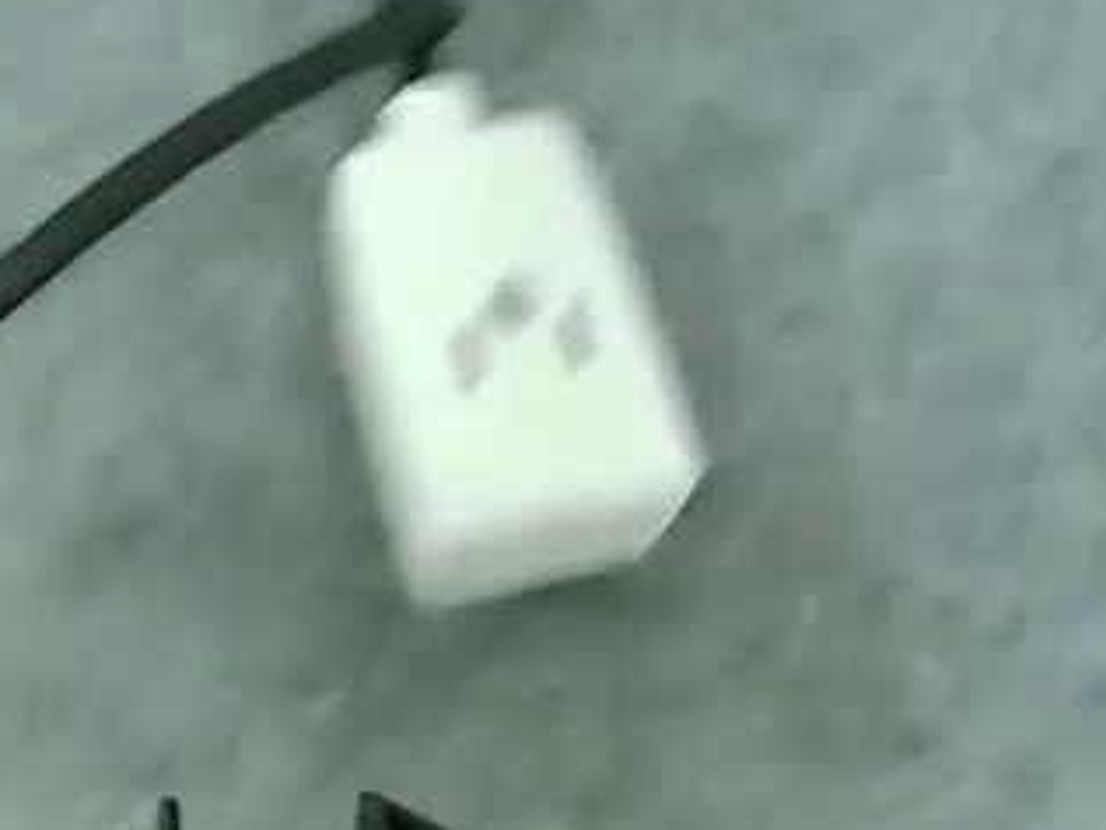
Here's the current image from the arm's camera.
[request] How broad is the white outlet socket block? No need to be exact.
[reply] 34 millimetres
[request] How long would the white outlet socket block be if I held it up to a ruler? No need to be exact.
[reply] 58 millimetres
